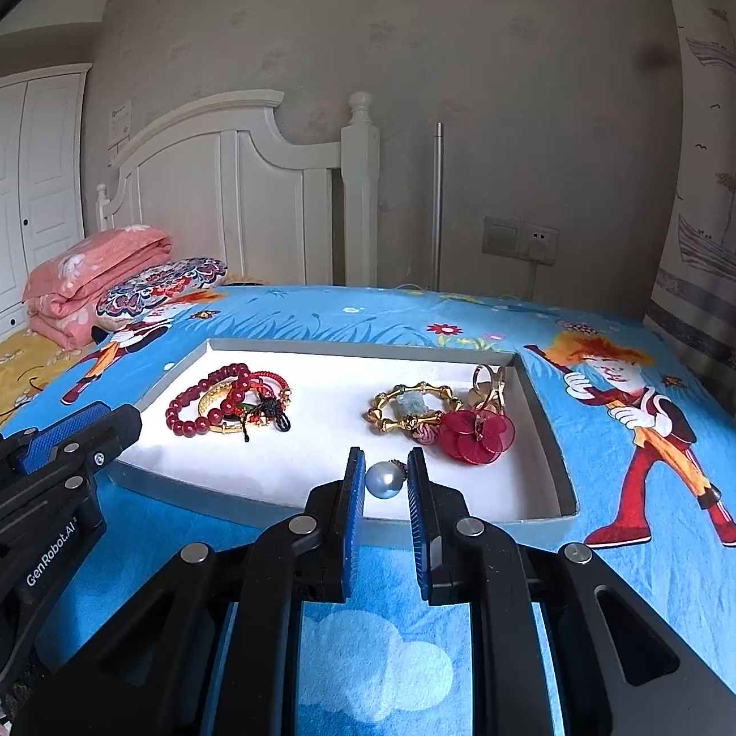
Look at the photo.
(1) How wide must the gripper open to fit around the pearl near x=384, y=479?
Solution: 1.4 centimeters.
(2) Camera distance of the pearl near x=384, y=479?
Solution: 11.8 centimeters.
